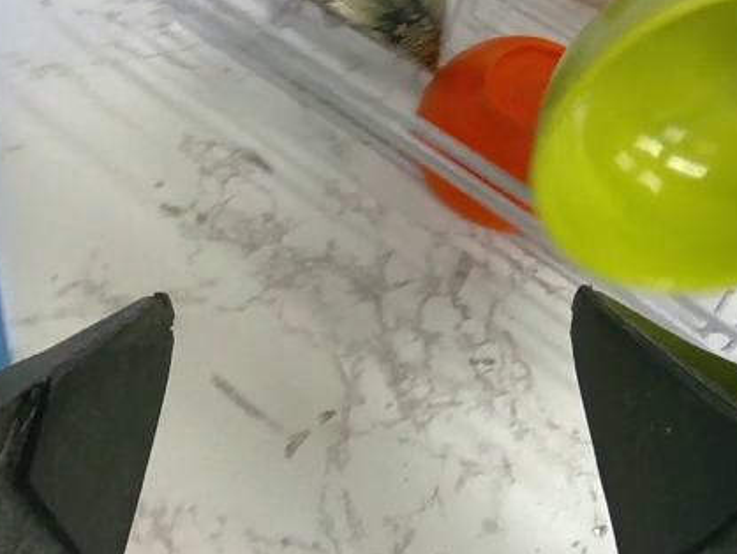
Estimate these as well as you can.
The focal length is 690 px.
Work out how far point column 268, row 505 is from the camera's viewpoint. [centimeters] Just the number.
36.2
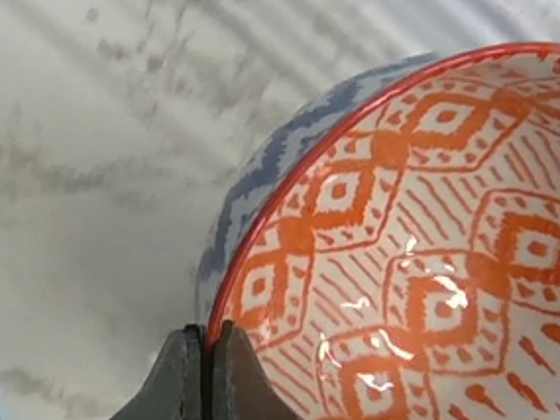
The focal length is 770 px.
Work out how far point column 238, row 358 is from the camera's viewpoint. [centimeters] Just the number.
12.2
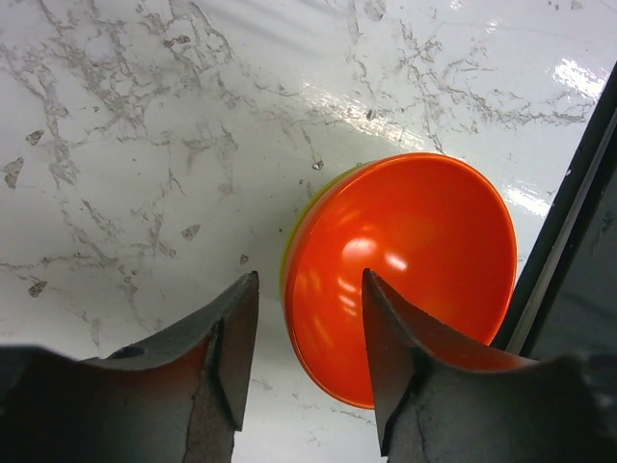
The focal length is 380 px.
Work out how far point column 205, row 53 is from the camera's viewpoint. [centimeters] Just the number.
20.1
